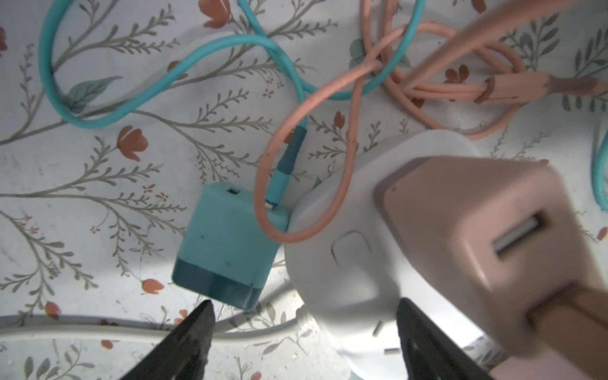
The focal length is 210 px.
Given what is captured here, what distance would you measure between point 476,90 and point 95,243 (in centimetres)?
20.6

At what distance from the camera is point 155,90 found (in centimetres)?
10.4

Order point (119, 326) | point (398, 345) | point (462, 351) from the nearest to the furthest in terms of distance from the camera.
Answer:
1. point (462, 351)
2. point (398, 345)
3. point (119, 326)

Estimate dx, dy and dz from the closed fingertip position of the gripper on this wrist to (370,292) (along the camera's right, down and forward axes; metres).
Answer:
(0.030, -0.008, 0.001)

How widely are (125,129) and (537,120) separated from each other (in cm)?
22.1

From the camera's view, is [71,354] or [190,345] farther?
[71,354]

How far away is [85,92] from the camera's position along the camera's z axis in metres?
0.10

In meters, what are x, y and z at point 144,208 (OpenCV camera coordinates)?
(-0.086, 0.009, 0.115)

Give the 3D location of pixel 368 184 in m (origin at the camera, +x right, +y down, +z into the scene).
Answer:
(0.027, -0.002, 0.091)

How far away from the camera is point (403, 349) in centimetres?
8.9

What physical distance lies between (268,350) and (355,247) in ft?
0.30

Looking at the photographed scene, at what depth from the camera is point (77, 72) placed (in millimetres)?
103

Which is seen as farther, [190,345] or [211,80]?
[211,80]

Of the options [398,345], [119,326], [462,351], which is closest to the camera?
[462,351]

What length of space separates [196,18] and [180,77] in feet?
0.09

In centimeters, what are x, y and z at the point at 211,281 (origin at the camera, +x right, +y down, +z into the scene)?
(-4.1, 3.8, 9.5)

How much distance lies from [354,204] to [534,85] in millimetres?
90

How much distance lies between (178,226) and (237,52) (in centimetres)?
9.0

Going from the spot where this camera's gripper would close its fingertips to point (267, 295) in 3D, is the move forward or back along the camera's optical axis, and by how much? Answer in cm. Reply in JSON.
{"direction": "forward", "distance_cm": 3.2}

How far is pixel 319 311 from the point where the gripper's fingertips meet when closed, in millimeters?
8

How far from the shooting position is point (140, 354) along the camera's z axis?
0.417 ft

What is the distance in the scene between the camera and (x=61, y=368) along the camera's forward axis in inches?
4.96

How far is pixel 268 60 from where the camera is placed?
0.11 metres

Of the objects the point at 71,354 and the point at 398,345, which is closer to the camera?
the point at 398,345

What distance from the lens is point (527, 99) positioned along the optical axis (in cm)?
9.7

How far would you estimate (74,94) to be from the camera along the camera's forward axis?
0.10 m

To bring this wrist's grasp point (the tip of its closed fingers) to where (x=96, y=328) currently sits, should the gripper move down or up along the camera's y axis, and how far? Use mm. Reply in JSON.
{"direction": "down", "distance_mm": 24}
